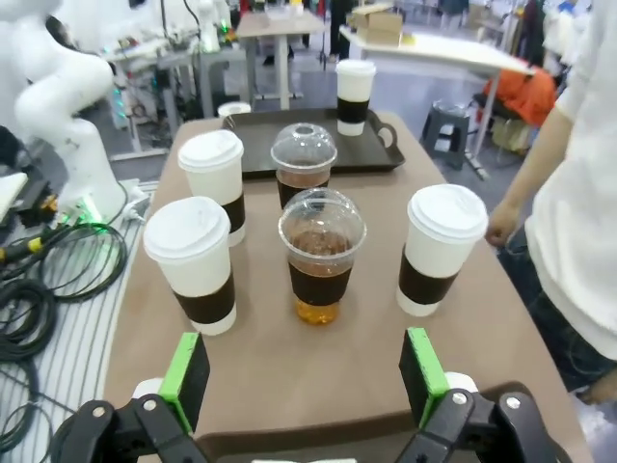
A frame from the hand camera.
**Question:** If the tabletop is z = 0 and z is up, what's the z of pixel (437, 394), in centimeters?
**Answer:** 28.0

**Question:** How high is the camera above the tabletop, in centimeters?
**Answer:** 37.9

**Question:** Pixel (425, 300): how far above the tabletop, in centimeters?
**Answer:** 4.1

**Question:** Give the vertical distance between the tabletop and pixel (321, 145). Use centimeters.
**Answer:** 16.3

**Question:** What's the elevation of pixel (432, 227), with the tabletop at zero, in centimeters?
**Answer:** 15.9

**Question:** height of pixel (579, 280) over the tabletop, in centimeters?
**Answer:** 6.3

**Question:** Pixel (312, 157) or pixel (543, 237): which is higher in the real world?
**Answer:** pixel (312, 157)

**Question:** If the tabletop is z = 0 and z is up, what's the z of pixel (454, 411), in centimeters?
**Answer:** 28.8

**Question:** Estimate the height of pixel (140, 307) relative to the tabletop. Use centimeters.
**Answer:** 0.0

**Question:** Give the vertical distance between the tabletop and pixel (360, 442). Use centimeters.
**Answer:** 0.0

